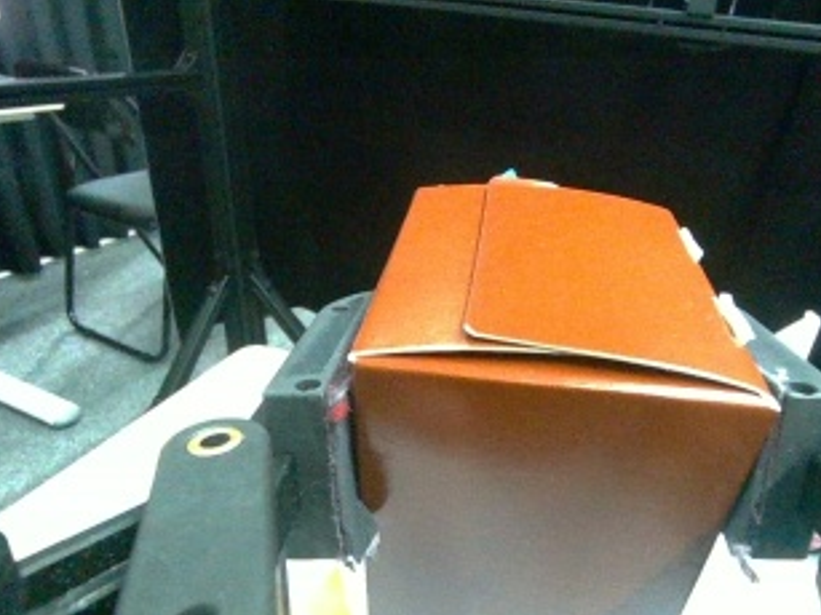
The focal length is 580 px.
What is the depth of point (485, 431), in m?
0.076
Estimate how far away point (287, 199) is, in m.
1.430
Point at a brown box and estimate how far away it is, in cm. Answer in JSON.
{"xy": [565, 405], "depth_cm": 7.3}
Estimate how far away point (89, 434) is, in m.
1.362
